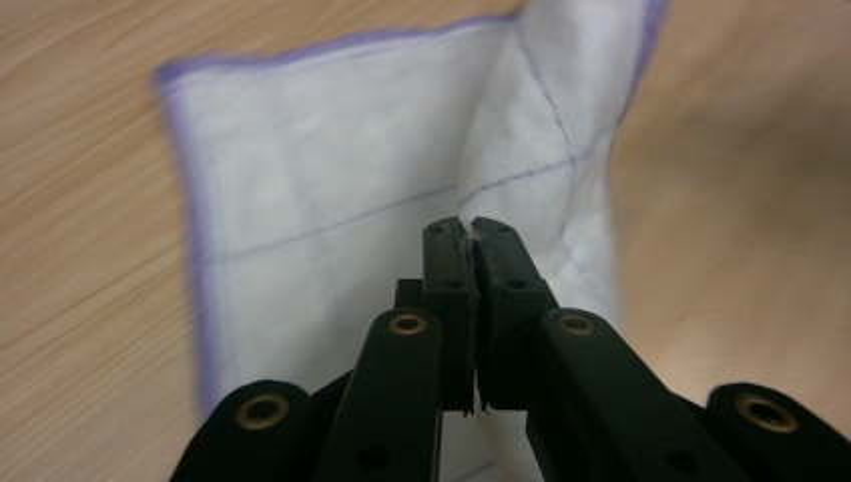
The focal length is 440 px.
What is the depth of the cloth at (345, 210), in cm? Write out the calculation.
Actual size ≈ 16.8 cm
Edge pixels: (192, 236), (606, 166)
Apparent size = √((606 - 192)² + (236 - 166)²) = 420 px
Depth = focal length × actual size / apparent size = 440 × 16.8 / 420 = 17.6 cm
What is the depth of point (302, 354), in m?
0.148
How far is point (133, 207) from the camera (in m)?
0.171
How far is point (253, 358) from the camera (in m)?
0.146
